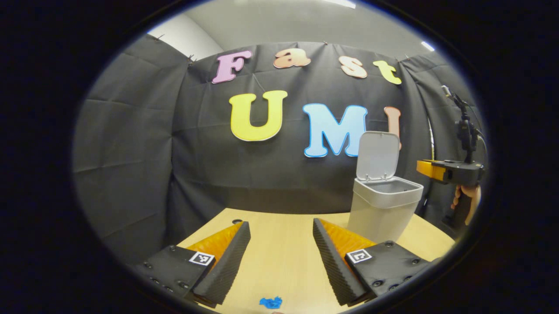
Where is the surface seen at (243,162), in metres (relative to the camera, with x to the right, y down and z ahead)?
(-0.182, 0.012, 0.727)

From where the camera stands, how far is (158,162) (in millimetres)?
661

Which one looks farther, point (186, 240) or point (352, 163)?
point (352, 163)

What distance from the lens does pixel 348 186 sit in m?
0.685

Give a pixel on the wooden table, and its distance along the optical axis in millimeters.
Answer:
[284,261], 362 millimeters

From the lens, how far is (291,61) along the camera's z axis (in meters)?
0.633

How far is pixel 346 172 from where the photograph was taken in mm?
677

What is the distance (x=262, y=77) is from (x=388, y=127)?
775 millimetres

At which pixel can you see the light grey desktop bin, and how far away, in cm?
[384,213], 28.4 cm

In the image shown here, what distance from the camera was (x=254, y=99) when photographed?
2.228 ft

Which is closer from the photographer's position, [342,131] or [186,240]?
[186,240]

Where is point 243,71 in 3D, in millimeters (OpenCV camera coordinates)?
(-213, -614, 670)

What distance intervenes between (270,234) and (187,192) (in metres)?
0.667

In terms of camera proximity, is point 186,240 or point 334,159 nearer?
point 186,240

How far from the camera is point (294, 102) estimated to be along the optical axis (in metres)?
0.658

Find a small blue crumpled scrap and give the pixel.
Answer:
[270,302]

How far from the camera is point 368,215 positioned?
33.3 cm

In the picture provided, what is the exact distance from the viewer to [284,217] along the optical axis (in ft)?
2.354

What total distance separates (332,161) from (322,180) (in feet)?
0.411

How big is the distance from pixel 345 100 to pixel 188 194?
1.181m
